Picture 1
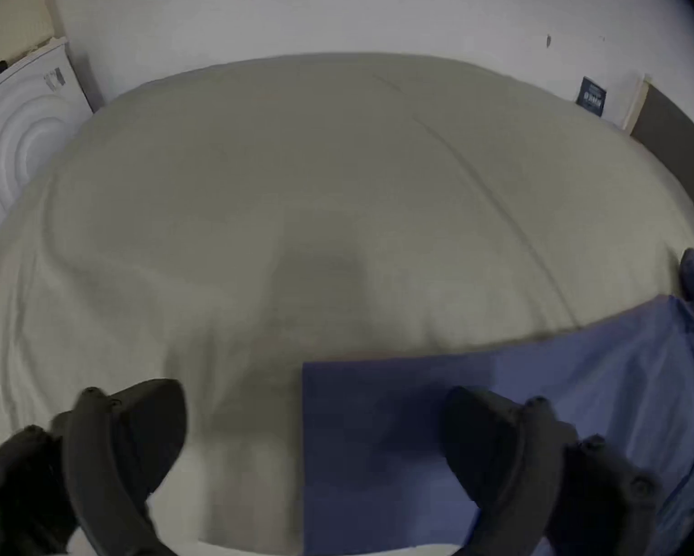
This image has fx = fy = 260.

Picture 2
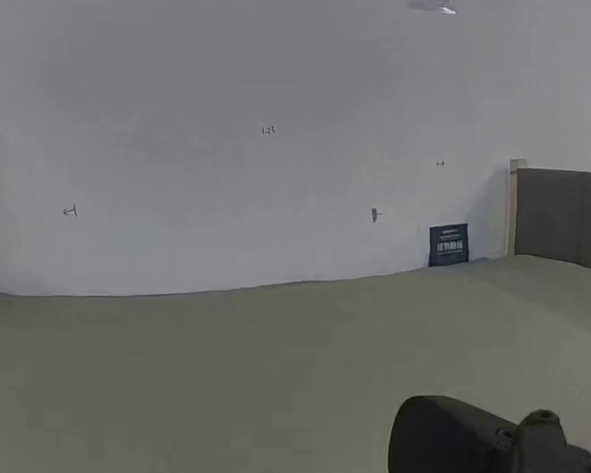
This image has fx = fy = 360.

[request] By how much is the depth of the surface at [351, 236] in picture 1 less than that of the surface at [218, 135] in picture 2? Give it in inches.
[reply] 34.8 inches
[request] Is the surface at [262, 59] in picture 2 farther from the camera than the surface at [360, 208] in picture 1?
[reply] Yes
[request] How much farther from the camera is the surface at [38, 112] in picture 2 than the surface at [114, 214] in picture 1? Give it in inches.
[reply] 28.6 inches
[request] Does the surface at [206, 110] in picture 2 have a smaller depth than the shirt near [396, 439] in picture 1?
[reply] No
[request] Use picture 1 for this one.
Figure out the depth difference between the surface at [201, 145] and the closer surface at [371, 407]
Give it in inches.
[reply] 4.8 inches
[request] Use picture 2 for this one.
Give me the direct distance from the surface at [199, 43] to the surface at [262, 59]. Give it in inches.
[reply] 7.9 inches
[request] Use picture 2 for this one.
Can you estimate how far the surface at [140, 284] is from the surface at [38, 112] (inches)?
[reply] 25.9 inches
